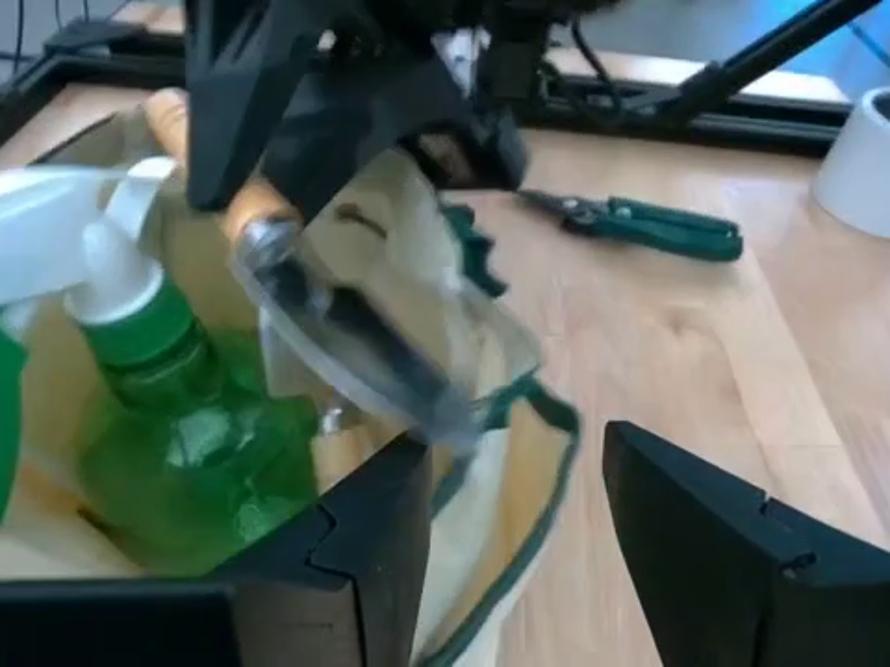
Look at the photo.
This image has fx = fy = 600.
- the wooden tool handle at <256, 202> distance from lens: 13.6 cm
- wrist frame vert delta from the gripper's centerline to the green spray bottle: 3.0 cm up
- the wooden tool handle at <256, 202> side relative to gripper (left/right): left
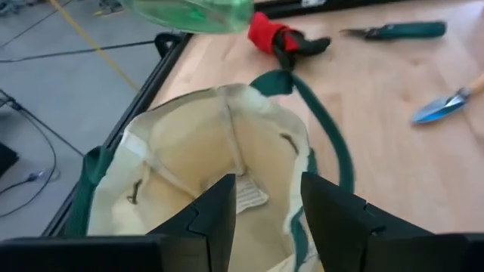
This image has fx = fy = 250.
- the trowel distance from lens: 31.0 cm
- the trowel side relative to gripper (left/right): right
